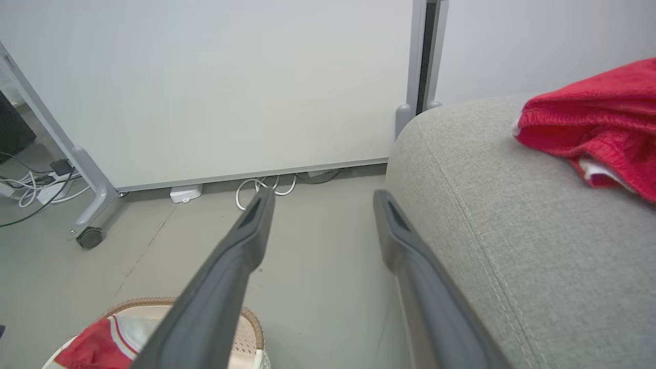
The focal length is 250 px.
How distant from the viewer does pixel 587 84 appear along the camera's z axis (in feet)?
0.620

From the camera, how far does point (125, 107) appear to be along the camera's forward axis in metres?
0.633

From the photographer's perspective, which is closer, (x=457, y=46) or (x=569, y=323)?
(x=569, y=323)

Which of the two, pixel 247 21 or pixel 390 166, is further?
pixel 247 21

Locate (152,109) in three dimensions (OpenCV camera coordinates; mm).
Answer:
(-450, -190, 638)

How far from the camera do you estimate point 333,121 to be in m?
0.672

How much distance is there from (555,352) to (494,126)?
0.793 feet

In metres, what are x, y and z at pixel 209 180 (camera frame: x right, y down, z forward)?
(-0.364, -0.009, 0.784)

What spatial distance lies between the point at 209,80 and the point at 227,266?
644 mm

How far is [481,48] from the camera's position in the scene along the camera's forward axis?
1.841 feet

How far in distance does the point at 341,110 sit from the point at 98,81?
60.6cm

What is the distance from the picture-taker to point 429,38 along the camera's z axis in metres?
0.556

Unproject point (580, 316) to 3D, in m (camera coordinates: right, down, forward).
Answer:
(0.147, 0.077, 0.134)

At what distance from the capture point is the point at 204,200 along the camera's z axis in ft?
2.677

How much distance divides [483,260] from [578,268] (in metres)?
0.056

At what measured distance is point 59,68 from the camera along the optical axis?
1.856 ft

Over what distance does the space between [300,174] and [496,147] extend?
0.654m

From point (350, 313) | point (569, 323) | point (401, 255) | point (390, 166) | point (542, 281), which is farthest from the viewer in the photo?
point (350, 313)

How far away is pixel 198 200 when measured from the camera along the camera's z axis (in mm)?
820

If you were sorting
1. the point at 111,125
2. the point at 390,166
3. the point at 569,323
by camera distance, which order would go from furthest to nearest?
the point at 111,125
the point at 390,166
the point at 569,323

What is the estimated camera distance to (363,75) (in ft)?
1.965

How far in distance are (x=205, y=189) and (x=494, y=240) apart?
86.4cm

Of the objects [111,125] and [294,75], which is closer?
[294,75]
